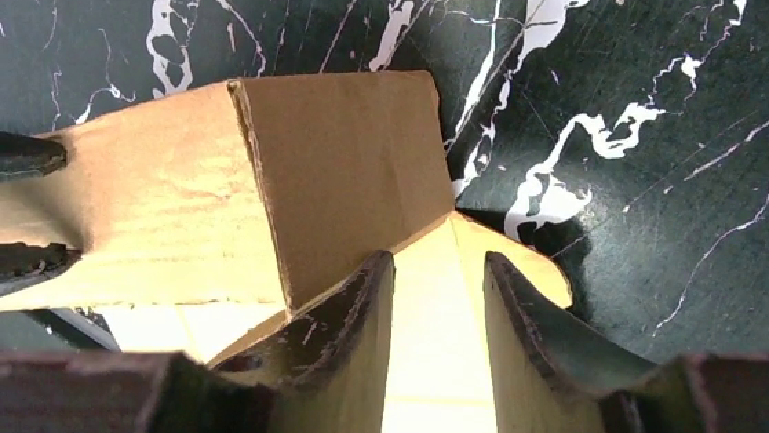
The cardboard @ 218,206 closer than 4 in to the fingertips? Yes
